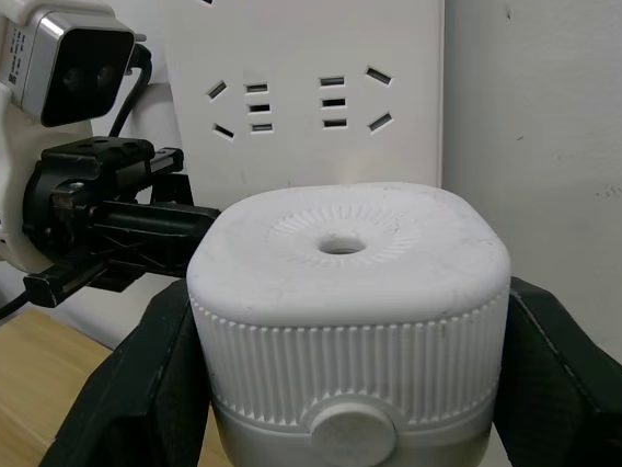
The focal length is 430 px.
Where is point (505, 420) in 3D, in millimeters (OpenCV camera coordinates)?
(36, 35, 79)

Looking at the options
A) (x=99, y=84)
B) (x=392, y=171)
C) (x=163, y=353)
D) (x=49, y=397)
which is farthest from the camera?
(x=49, y=397)

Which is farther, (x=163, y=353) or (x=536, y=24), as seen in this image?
(x=536, y=24)

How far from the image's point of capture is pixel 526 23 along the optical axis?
153 mm

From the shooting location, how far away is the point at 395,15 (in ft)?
0.360

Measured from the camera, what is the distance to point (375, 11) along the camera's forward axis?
11.0 centimetres

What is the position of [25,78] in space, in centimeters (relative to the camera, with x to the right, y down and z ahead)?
(-10.1, -5.5, 14.7)

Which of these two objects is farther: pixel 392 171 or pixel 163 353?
pixel 392 171

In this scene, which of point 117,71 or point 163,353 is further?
point 117,71

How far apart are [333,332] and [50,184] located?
144 mm

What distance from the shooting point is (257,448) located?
0.238ft

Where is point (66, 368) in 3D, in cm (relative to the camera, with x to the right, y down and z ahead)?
(-25.3, 14.0, 43.0)

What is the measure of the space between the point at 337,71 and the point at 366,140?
0.81 inches

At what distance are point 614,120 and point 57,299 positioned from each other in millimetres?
211

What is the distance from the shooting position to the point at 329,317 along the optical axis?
0.202 ft

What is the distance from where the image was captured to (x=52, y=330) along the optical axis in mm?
483

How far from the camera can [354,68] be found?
116 millimetres

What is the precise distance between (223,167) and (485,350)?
10.1cm

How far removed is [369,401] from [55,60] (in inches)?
5.91

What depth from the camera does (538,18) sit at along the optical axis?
0.496 ft

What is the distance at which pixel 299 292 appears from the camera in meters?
0.064

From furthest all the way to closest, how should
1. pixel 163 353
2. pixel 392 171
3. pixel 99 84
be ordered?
1. pixel 99 84
2. pixel 392 171
3. pixel 163 353

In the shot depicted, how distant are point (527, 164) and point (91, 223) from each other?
0.172 meters
